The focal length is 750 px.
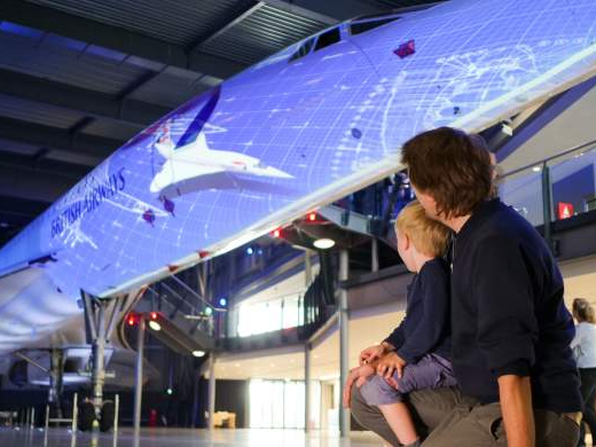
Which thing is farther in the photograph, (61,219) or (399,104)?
(61,219)

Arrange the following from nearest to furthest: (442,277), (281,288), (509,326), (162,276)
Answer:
(509,326), (442,277), (162,276), (281,288)

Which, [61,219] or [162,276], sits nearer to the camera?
[162,276]

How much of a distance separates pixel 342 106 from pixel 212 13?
8510 mm

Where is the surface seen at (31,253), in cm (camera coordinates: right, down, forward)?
(-400, 46, 1116)

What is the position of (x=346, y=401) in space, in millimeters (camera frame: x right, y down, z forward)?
(159, 582, 2451)

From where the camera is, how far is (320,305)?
58.0 feet

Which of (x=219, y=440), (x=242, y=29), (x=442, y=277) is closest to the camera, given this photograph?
(x=442, y=277)

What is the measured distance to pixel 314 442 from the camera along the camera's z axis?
31.5ft

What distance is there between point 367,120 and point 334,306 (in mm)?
11550

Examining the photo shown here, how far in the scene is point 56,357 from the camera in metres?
17.5

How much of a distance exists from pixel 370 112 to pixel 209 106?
2.35 metres

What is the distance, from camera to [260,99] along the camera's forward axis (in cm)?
610

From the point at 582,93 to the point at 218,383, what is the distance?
66.2 ft

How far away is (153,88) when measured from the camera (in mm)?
16191

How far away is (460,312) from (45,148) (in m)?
18.8

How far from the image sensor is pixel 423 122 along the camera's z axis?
4.59 m

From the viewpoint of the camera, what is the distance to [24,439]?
8626mm

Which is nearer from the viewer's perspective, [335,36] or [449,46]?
[449,46]

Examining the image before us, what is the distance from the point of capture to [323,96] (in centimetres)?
537

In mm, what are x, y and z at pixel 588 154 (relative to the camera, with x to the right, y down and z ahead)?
(3723, -889, 9685)

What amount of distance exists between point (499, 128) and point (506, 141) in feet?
1.43

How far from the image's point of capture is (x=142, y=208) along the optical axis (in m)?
7.85
